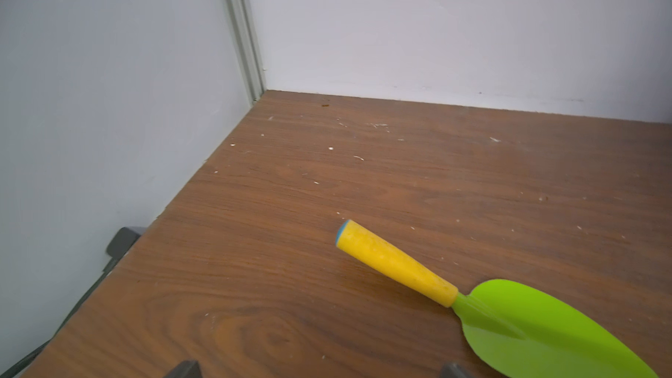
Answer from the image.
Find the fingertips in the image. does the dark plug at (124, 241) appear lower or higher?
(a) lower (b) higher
(b)

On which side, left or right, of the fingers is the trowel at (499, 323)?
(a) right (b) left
(a)

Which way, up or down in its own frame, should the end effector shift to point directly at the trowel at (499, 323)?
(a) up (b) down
(b)

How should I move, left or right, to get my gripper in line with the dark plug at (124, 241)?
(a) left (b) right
(a)

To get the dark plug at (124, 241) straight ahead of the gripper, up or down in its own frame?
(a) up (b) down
(b)

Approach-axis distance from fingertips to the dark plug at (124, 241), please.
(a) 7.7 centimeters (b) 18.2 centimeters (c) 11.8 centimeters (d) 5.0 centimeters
(b)

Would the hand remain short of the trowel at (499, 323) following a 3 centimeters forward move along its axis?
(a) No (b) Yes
(b)

